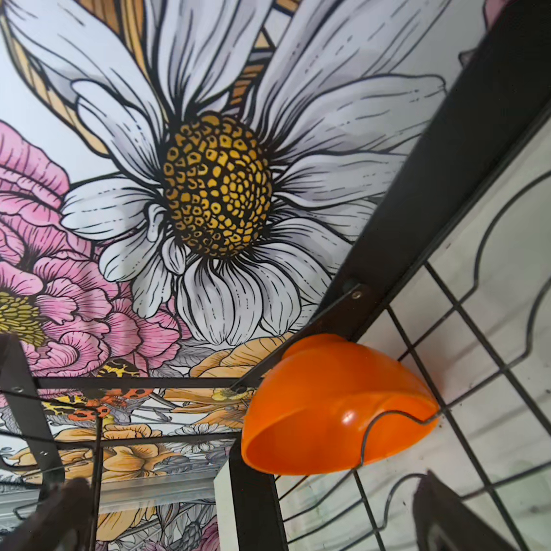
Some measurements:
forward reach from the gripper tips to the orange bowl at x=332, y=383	2.3 in
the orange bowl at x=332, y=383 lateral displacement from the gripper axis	1.6 in right
